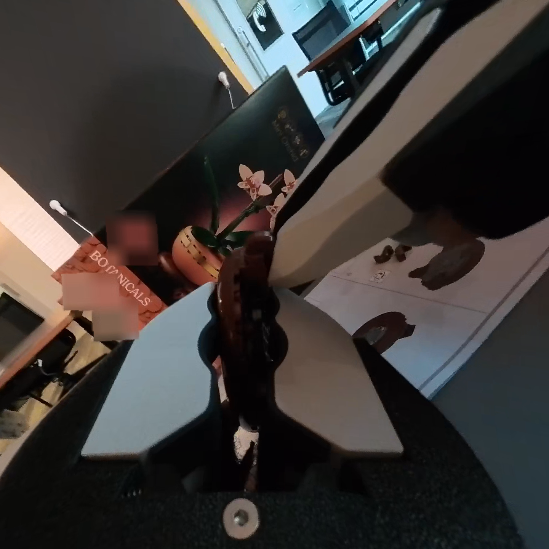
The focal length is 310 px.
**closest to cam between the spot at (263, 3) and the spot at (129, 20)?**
the spot at (129, 20)

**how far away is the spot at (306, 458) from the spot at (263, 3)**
5.936 m

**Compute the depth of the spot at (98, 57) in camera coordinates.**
0.362 m

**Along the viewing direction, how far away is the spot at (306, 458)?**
0.066 m

